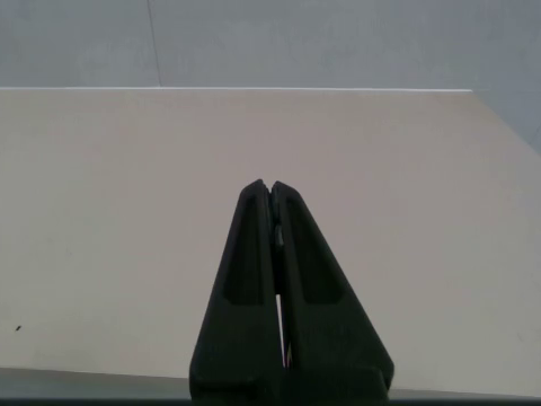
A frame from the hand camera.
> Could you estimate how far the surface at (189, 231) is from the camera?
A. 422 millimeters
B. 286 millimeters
A
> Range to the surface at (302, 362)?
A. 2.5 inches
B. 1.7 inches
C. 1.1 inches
A
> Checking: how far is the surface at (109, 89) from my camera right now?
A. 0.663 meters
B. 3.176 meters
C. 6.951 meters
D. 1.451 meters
A
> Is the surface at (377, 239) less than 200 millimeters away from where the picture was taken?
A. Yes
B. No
B
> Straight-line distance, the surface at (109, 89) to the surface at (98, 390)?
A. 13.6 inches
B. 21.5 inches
B
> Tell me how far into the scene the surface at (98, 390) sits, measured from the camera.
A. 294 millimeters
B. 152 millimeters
A
